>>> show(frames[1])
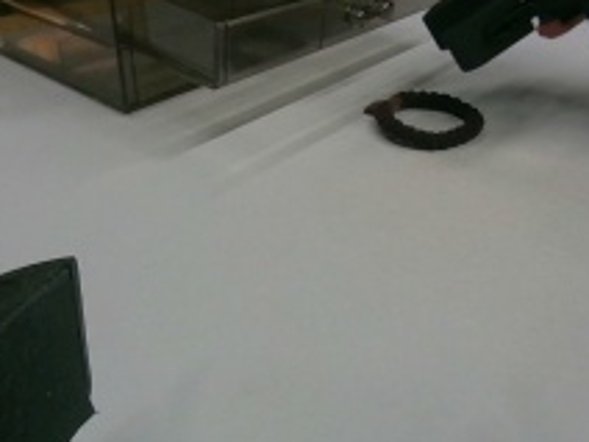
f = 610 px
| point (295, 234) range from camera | 249 millimeters |
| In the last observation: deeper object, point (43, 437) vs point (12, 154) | point (12, 154) |
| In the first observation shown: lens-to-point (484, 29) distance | 314 millimeters |
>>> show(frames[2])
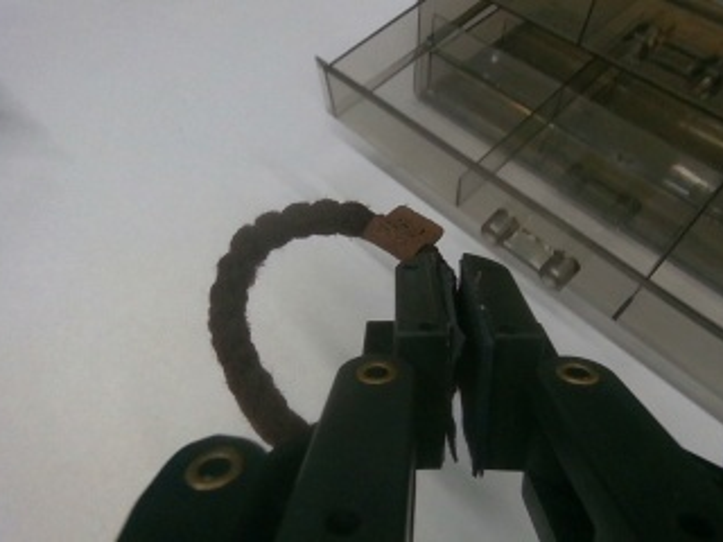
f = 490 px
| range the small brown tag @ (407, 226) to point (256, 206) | 154 millimeters |
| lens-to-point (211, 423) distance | 191 millimeters |
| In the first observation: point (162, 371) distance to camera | 189 millimeters |
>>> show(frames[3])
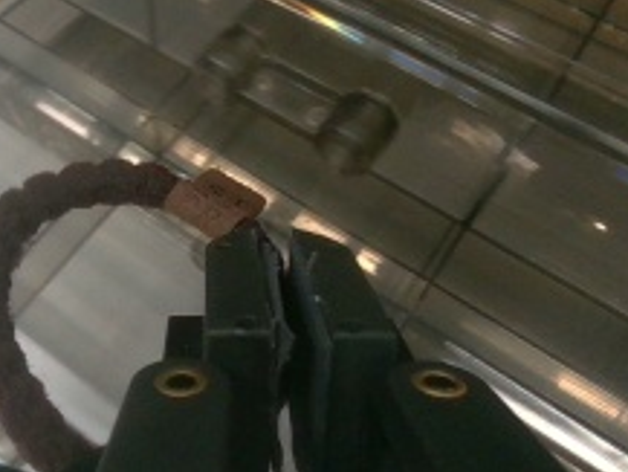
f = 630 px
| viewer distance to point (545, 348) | 187 millimeters |
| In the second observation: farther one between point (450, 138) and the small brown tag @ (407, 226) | point (450, 138) |
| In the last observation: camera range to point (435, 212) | 122 millimeters |
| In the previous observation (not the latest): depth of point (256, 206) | 244 millimeters |
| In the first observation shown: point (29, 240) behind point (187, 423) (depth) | 68 millimeters |
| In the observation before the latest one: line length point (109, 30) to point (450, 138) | 233 millimeters |
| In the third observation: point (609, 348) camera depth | 190 millimeters |
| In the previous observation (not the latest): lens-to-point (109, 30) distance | 324 millimeters |
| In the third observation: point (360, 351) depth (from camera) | 77 millimeters |
